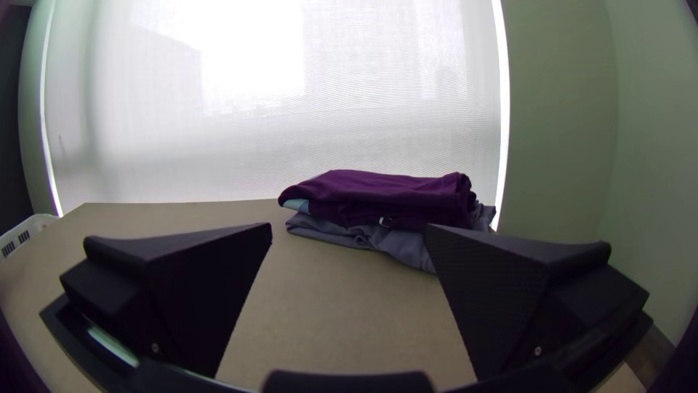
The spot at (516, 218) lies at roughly 60.8 centimeters from the camera.
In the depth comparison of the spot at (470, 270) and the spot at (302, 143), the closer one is the spot at (470, 270).
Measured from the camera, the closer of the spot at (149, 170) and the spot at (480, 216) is the spot at (480, 216).
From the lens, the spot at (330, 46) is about 53.9 centimeters away.
